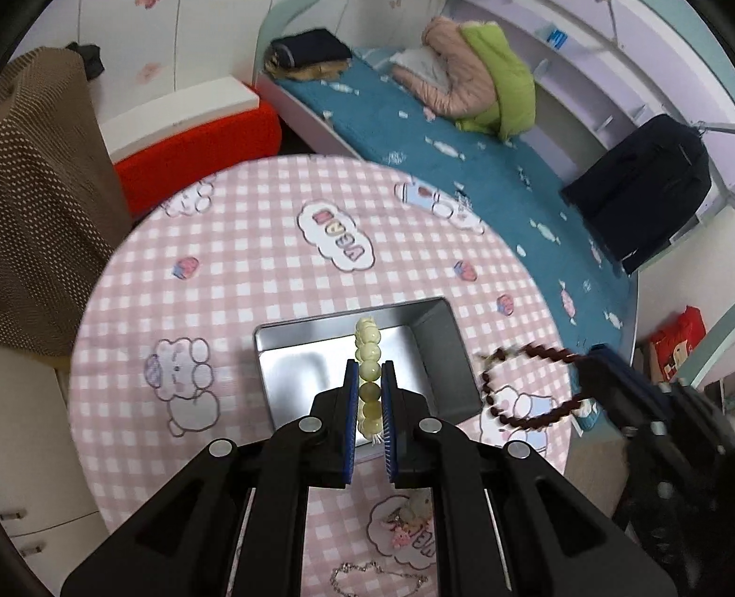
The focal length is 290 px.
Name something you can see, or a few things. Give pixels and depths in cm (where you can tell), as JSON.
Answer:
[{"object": "pale yellow bead bracelet", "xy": [369, 342]}, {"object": "silver chain", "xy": [377, 582]}, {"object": "red bracelet", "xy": [523, 390]}, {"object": "open grey metal box", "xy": [293, 366], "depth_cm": 22.2}, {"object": "pink checked round table", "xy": [255, 258], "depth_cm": 25.3}, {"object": "small hair clip", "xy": [411, 516], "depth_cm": 19.4}]

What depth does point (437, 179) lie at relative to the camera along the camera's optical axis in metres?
0.85

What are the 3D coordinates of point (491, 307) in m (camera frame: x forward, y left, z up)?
(0.317, -0.144, -0.011)

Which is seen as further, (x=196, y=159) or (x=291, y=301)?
(x=196, y=159)

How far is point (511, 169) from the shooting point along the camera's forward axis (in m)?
1.09

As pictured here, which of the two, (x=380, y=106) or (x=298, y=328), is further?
(x=380, y=106)

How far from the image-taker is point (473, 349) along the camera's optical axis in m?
0.28

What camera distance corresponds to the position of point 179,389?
0.19m

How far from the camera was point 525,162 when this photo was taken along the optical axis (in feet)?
3.93

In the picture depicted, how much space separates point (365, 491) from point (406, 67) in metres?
1.50

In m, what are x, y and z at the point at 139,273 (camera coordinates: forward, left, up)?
(0.208, 0.214, 0.023)

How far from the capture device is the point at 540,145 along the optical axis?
1.30 m

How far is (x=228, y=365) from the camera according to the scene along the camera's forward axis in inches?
8.20

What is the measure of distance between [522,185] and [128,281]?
51.85 inches

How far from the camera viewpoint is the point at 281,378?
215 millimetres

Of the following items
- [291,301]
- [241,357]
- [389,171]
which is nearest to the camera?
[241,357]

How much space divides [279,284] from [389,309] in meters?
0.11

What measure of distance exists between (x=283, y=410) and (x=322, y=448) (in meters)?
0.15
